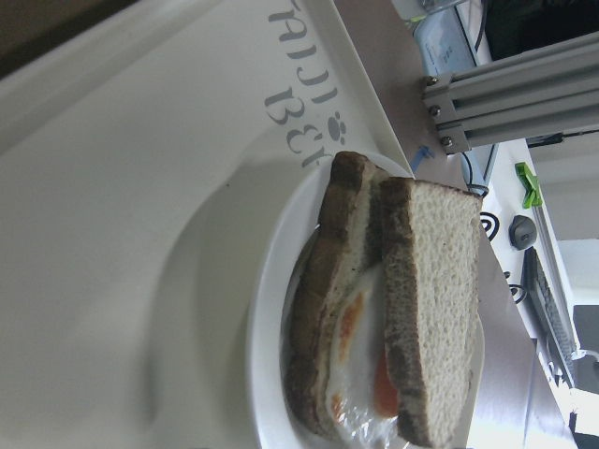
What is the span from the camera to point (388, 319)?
0.635ft

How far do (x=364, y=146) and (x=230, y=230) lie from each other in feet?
0.453

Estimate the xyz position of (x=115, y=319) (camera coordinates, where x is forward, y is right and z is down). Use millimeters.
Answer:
(157, -66, 34)

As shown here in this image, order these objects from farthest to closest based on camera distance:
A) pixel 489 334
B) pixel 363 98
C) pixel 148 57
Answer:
pixel 489 334 > pixel 363 98 > pixel 148 57

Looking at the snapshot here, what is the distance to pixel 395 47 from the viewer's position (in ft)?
1.158

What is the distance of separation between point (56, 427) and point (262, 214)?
12.3cm

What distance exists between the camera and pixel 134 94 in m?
0.170

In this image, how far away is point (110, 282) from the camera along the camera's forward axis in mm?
157

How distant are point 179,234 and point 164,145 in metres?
0.037

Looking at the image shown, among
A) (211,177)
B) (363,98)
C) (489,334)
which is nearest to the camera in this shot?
(211,177)

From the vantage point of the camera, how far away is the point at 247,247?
211mm

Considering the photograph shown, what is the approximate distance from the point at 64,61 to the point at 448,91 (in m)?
0.317

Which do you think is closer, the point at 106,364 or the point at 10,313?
the point at 10,313

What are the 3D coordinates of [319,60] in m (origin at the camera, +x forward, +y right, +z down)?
(0.268, 0.012, -0.103)

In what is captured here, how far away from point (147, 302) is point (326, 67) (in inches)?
7.20

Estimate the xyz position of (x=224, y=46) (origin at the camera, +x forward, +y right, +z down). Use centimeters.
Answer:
(20.9, -3.6, -8.7)

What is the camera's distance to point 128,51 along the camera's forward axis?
6.65 inches

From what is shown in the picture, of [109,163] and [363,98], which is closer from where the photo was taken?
[109,163]

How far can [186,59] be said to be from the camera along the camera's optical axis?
0.627 feet

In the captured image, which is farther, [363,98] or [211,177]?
[363,98]

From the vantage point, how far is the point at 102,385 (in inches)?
5.94

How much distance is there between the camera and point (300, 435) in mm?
179

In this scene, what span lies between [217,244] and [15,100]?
0.306 ft
